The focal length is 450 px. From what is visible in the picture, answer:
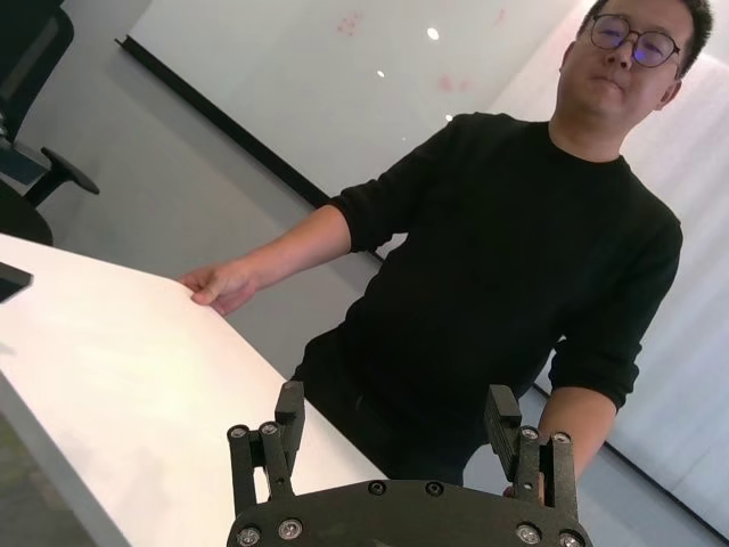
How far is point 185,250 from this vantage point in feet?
5.33

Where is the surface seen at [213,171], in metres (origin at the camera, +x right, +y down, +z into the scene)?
(-0.548, -0.380, 1.629)

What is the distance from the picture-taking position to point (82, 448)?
0.891ft

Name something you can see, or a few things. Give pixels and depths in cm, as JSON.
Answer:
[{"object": "black office chair", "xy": [29, 103], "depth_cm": 141.0}]

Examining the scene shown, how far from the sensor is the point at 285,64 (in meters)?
1.60

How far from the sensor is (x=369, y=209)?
0.82 m

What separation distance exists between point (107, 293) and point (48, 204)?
5.666ft

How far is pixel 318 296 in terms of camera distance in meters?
1.47

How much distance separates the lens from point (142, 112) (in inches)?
68.86

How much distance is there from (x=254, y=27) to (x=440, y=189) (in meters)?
1.29

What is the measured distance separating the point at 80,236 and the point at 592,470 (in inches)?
76.79

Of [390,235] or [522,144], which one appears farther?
[390,235]

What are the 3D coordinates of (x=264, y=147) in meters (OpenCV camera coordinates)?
(-0.350, -0.451, 1.576)

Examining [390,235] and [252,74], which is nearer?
[390,235]

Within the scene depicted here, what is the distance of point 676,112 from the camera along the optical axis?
1.20 metres

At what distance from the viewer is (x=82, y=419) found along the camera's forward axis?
292mm

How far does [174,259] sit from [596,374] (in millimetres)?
1433
